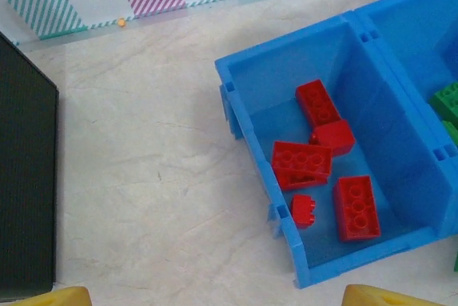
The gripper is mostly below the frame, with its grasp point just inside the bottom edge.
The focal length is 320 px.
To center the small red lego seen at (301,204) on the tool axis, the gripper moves 97mm right and 99mm down.
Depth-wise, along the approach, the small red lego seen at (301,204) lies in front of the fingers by 231mm.
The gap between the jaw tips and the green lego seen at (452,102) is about 413mm.
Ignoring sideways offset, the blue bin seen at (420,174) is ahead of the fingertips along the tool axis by 194mm.
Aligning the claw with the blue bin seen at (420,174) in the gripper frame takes 192mm right and 46mm down.
